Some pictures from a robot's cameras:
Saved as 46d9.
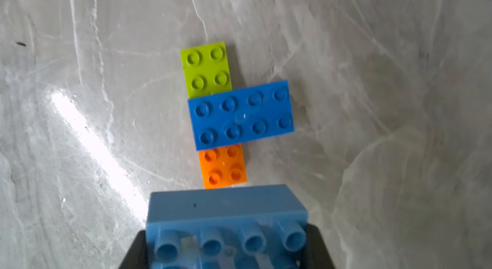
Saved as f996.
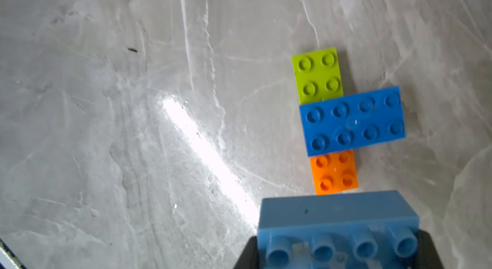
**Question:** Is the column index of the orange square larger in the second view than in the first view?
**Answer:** Yes.

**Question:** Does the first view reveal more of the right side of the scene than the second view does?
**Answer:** Yes.

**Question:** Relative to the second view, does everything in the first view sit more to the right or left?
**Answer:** Left.

